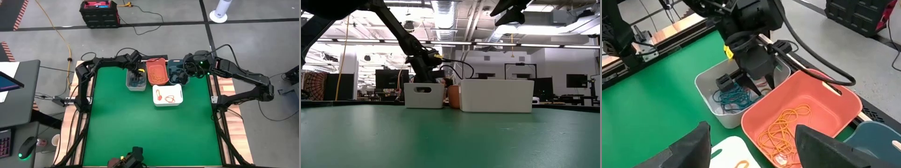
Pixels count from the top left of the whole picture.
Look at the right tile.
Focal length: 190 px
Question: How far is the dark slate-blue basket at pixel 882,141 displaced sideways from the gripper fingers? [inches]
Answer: right: 10

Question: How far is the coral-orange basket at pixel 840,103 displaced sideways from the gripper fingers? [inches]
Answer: right: 8

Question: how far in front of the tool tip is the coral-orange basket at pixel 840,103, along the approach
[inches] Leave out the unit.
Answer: 11

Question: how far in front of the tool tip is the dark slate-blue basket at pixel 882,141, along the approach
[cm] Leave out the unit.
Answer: 19

